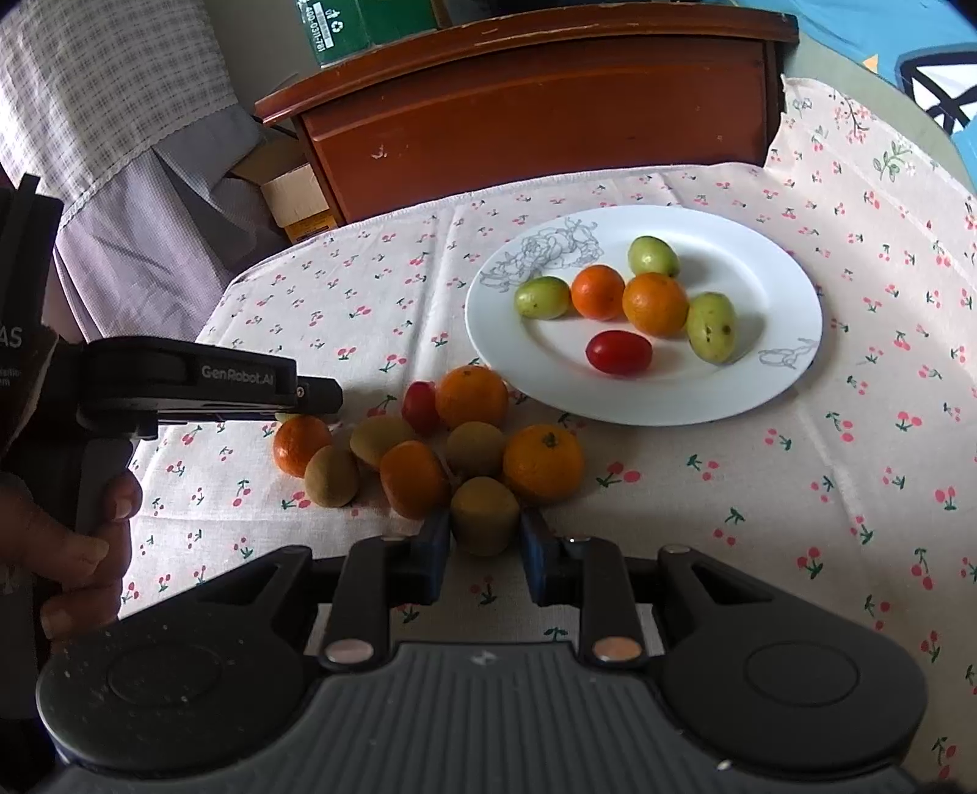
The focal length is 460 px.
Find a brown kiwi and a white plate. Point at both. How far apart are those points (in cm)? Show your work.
Brown kiwi: at (485, 515), depth ≈ 13.7 cm
White plate: at (751, 379), depth ≈ 18.0 cm
Offset across the image ≈ 13.0 cm
Depth offset = 18.0 - 13.7 = 4.3 cm
Straight-line distance = √(offset across the image² + depth offset²) = √(13.0² + 4.3²) = 13.7 cm
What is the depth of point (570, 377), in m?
0.211
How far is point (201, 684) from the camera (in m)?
0.043
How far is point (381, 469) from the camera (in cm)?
18.2
